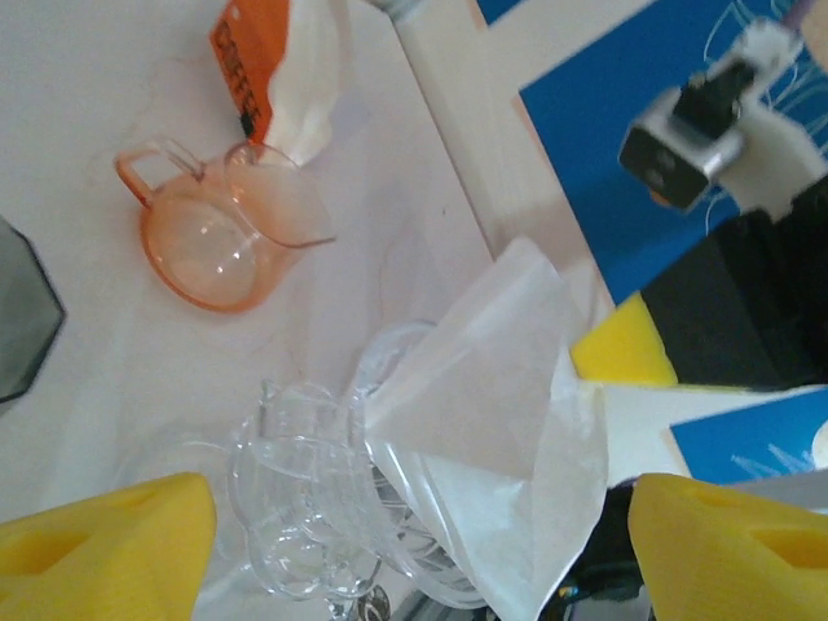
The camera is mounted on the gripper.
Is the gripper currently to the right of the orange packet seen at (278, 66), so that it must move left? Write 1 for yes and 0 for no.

1

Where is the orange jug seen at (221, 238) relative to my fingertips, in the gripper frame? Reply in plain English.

The fingertips will meet the orange jug seen at (221, 238) after a gripper-frame move of 14.9 cm to the left, 4.6 cm down and 29.9 cm forward.

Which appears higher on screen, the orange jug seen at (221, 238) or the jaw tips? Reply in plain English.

In the shot, the orange jug seen at (221, 238) appears higher than the jaw tips.

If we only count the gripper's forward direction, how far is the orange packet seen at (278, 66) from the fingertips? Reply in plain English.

Roughly 37.1 cm.

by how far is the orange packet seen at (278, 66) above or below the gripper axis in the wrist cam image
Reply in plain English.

The orange packet seen at (278, 66) is 7.2 cm up.

